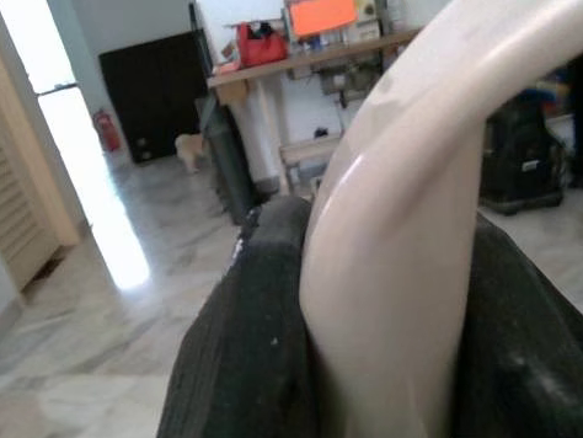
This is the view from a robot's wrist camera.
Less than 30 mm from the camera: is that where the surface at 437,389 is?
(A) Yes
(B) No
(B)

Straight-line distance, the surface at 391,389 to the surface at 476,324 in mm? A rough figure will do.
14 mm

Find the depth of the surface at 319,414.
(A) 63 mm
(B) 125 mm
(A)

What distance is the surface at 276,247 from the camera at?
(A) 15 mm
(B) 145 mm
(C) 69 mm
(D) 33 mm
(C)

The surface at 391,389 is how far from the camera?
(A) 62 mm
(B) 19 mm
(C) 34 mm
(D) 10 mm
(A)

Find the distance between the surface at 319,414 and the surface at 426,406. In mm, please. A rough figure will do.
14 mm

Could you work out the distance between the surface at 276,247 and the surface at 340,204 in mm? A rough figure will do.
16 mm

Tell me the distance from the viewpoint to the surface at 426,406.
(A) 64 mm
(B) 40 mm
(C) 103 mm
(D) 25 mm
(A)

